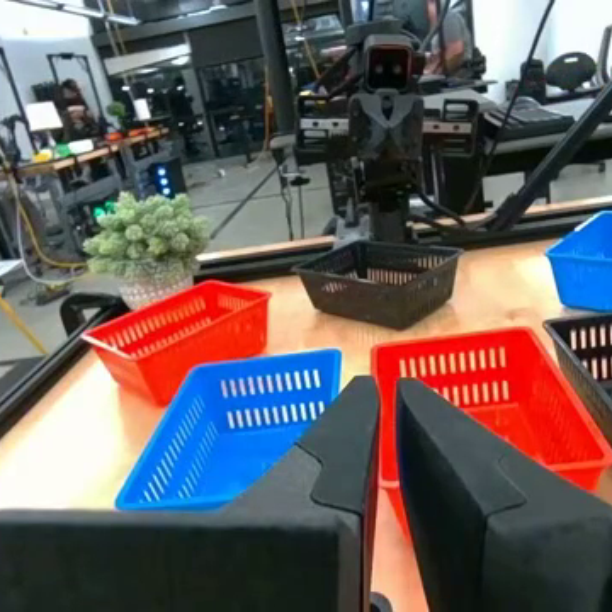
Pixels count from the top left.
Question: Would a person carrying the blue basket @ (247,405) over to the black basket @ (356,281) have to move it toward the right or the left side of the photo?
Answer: right

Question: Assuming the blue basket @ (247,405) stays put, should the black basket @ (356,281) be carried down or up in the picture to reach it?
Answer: down

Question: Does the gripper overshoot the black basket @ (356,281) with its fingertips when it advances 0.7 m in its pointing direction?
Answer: yep

